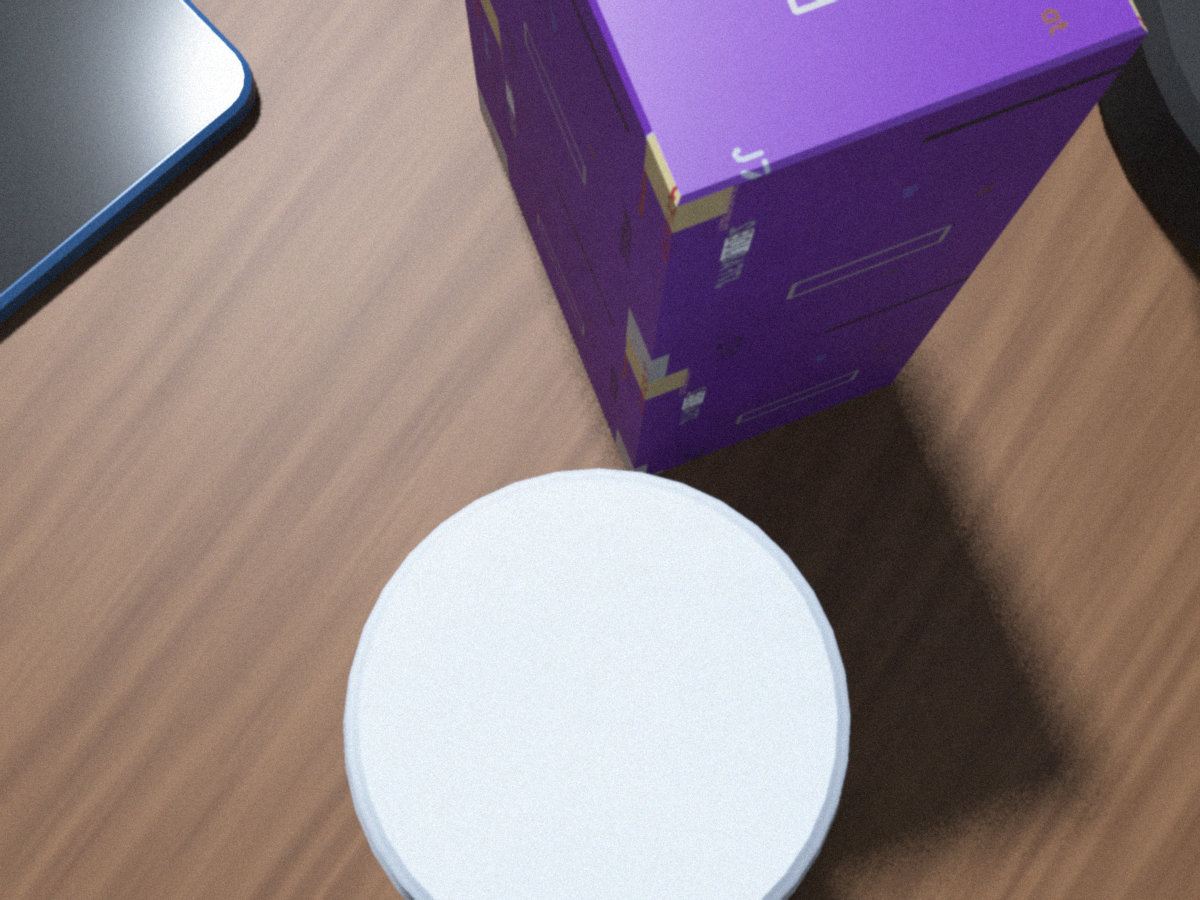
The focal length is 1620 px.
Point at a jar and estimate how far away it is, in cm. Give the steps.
Location: (597, 702)
Opposite edges: (348, 684), (846, 684)
Span in pixels = 846 - 348 = 498 px
Actual span: about 6.4 cm
Depth = focal length * actual span / span in pixels = 1620 * 6.4 / 498 = 20.8 cm
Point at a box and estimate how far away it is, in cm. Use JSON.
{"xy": [773, 183], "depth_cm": 19.2}
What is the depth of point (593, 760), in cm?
20.6
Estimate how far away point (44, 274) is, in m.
0.347
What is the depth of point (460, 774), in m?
0.205
